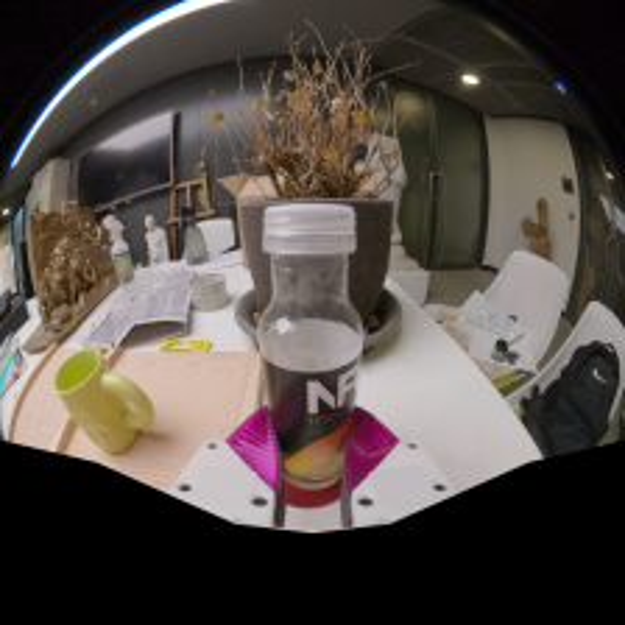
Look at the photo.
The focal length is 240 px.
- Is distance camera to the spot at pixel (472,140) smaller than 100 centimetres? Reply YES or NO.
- NO.
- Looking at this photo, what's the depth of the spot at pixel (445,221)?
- Approximately 281.6 centimetres.
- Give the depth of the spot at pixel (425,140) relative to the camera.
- The spot at pixel (425,140) sits about 226.4 centimetres away.
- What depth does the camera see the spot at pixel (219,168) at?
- Around 192.3 centimetres.
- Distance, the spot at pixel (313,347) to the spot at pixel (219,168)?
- Best guess: 247.2 centimetres.
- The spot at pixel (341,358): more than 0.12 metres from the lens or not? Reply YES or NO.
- NO.
